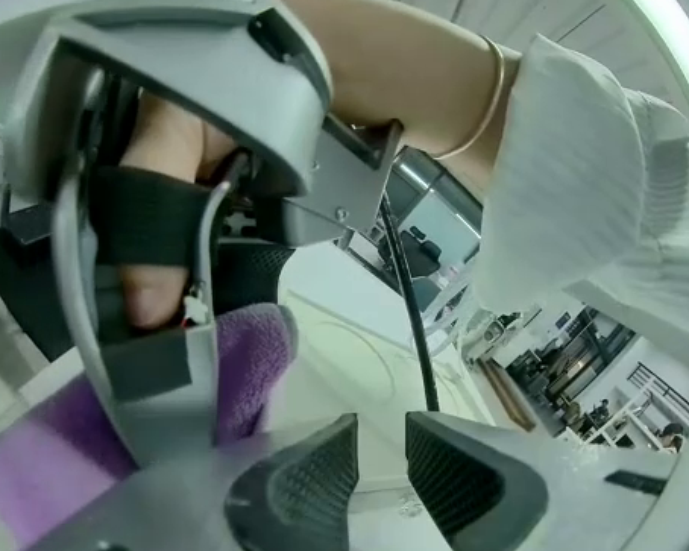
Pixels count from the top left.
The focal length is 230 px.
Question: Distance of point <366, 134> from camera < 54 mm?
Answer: No.

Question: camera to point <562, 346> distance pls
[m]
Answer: About 4.537 m from the camera.

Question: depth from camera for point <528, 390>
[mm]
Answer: The depth is 4150 mm.

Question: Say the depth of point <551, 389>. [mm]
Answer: I'd estimate 4994 mm.

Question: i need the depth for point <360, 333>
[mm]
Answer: Estimated at 432 mm.

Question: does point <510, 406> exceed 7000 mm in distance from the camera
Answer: No.

